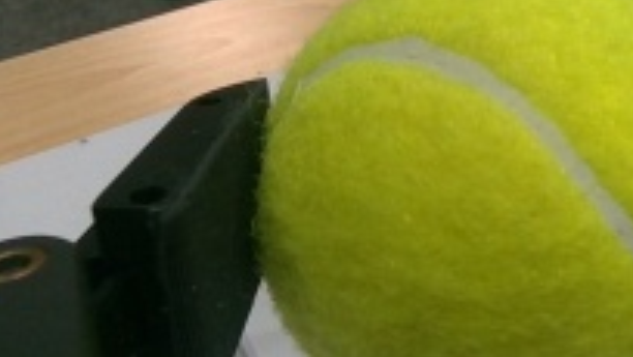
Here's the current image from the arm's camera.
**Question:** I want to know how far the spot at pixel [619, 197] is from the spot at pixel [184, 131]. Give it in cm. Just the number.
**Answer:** 5.8

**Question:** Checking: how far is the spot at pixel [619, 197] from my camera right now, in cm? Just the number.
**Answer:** 7.1

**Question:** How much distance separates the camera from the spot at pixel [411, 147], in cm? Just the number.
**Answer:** 7.7

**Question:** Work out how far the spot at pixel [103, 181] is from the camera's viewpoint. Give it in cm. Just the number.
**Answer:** 32.3

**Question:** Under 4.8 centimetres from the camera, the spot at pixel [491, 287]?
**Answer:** No

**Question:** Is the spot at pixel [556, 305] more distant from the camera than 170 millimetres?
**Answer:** No

